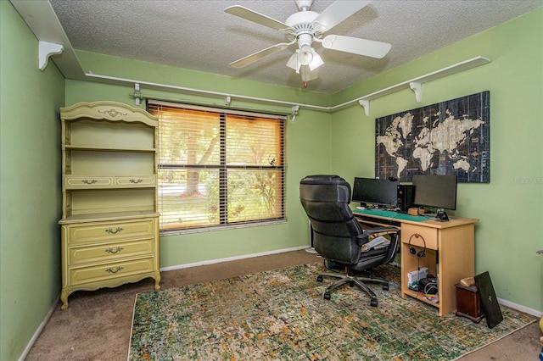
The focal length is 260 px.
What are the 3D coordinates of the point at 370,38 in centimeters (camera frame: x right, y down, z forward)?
(98, -141, 258)

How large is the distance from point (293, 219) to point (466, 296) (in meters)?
2.37

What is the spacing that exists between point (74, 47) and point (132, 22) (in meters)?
0.96

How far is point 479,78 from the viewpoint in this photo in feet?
8.16

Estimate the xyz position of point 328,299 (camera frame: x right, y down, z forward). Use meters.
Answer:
(0.53, 1.11, 2.41)

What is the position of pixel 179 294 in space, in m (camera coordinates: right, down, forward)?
(-0.91, 1.12, 2.56)

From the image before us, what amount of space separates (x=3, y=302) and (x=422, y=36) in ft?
12.6

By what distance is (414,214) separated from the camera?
8.66ft

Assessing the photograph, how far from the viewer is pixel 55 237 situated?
7.82ft

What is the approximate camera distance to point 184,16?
2.20 meters

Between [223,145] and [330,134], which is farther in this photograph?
[330,134]

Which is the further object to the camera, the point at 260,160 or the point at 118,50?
the point at 260,160

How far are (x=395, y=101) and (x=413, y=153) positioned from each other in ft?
2.45

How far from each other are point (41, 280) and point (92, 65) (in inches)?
87.6

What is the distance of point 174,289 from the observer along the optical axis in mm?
2676

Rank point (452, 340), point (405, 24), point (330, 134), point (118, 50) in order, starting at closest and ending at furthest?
point (452, 340), point (405, 24), point (118, 50), point (330, 134)

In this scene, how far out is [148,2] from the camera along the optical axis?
204cm

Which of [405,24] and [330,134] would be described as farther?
[330,134]

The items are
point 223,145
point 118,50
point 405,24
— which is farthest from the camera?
point 223,145

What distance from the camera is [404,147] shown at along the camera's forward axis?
3.19 m

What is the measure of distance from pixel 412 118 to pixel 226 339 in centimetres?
300

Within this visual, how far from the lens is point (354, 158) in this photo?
3.96 m

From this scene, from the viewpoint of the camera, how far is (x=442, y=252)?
7.04 feet
